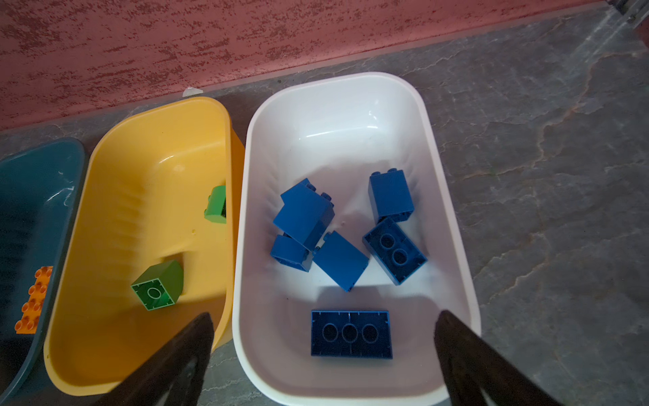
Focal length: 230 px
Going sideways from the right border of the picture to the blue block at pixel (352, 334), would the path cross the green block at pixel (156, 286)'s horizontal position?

No.

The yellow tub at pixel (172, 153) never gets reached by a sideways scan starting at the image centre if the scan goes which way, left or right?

Right.

